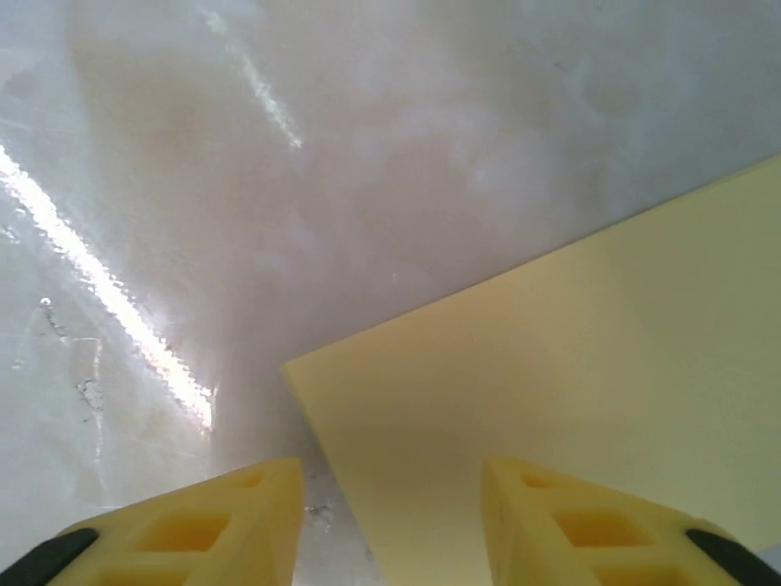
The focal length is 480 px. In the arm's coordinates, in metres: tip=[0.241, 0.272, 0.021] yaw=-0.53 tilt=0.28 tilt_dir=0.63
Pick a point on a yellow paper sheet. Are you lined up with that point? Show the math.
Yellow paper sheet: pixel (616, 360)
Where the gripper would land: (385, 443)
Error right in the picture ≈ 0.054 m
Error up in the picture ≈ 0.017 m
Picture right, in the arm's axes = (cos(yaw), sin(yaw)) = (cos(-0.53), sin(-0.53)) = (0.863, -0.506)
Picture up, in the arm's axes = (-sin(yaw), cos(yaw)) = (0.506, 0.863)
Move = error right × picture right + error up × picture up = 0.054 × (0.863, -0.506) + 0.017 × (0.506, 0.863) = (0.055, -0.013) m
Target = tip + move = (0.241, 0.272) + (0.055, -0.013) = (0.296, 0.259) m
Distance to move = √(0.055² + (-0.013)²) = 0.057 m
Lined up (within 0.02 m)? 0.057 ≥ 0.02, so no
